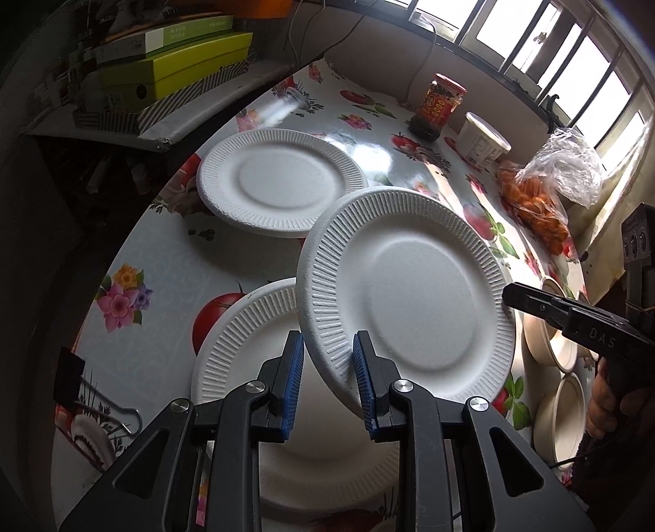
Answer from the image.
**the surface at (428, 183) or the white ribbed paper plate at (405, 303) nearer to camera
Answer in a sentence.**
For the surface at (428, 183) versus the white ribbed paper plate at (405, 303), closer to the camera is the white ribbed paper plate at (405, 303).

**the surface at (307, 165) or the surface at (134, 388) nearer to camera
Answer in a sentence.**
For the surface at (307, 165) versus the surface at (134, 388), closer to the camera is the surface at (134, 388).

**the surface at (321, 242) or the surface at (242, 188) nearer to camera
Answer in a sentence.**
For the surface at (321, 242) versus the surface at (242, 188), closer to the camera is the surface at (321, 242).

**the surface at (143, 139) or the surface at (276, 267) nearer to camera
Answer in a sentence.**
For the surface at (143, 139) versus the surface at (276, 267), closer to the camera is the surface at (276, 267).

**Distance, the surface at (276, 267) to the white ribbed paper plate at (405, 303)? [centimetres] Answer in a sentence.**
From the surface at (276, 267) to the white ribbed paper plate at (405, 303) it is 10.7 centimeters.

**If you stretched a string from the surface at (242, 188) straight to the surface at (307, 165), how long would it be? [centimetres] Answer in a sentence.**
The vector from the surface at (242, 188) to the surface at (307, 165) has a length of 8.3 centimeters.

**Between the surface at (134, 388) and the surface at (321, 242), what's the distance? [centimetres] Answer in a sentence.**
In the real scene, the surface at (134, 388) and the surface at (321, 242) are separated by 16.9 centimeters, point to point.

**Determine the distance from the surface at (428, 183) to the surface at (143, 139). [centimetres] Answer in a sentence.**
The distance separating the surface at (428, 183) and the surface at (143, 139) is roughly 41.3 centimeters.

